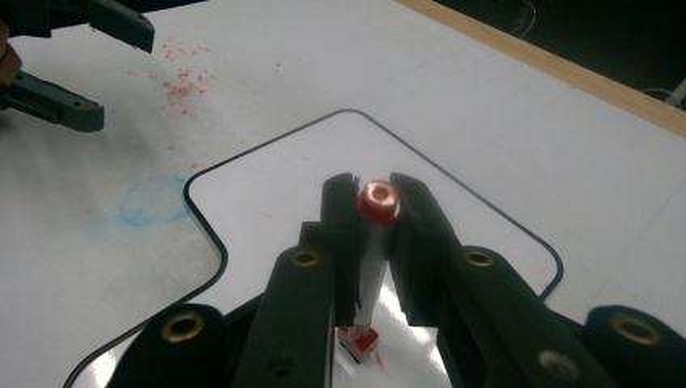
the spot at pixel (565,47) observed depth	157.4 centimeters.
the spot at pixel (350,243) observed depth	7.9 centimeters.
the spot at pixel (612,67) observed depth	142.7 centimeters.
